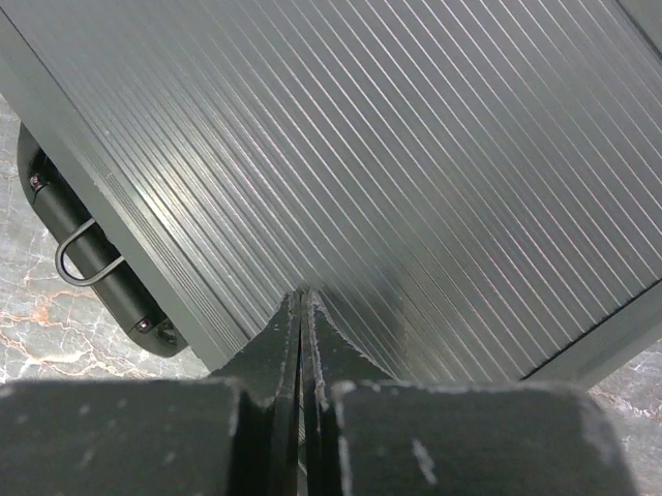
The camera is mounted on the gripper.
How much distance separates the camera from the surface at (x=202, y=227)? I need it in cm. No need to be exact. about 15 cm
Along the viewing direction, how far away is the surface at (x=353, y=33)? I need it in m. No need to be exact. about 0.15 m
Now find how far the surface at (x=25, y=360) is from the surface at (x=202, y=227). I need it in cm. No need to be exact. about 18 cm
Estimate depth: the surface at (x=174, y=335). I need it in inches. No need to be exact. about 9 in
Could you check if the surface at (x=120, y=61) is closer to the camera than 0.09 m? no
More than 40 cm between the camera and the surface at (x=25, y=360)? no
